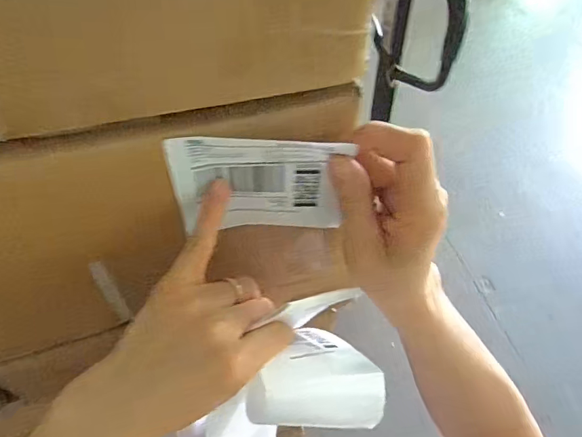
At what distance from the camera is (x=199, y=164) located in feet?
0.789

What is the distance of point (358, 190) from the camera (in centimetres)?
24.5

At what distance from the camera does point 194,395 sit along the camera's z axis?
24.5 cm

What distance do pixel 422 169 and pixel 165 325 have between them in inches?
6.35

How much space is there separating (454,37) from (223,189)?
580 mm

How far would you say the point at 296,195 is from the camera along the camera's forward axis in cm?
26.9

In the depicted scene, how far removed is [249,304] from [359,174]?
10.3 cm

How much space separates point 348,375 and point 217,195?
0.155m

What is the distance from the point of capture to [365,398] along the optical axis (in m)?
0.302

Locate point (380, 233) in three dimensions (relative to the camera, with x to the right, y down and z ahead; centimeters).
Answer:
(5.1, 0.9, 25.3)

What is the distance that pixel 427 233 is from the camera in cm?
24.7

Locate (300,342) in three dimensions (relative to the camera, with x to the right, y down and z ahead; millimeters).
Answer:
(7, 87, 304)

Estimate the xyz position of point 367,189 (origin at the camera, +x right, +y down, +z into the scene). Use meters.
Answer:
(0.042, -0.016, 0.245)

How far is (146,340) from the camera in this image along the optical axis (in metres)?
0.244

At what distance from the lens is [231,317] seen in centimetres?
25.6

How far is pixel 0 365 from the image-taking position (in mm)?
334
